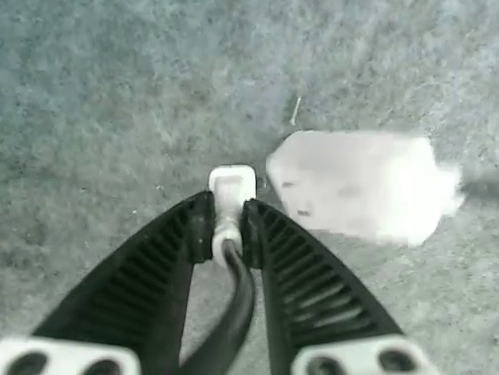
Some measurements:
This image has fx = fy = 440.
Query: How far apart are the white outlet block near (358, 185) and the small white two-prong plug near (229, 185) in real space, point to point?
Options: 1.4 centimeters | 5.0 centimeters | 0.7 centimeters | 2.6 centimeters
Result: 5.0 centimeters
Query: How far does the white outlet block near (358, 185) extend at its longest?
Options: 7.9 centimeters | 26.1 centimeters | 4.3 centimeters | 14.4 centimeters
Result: 7.9 centimeters
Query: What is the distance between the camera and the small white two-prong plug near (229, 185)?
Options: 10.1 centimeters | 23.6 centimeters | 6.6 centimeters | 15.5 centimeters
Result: 15.5 centimeters
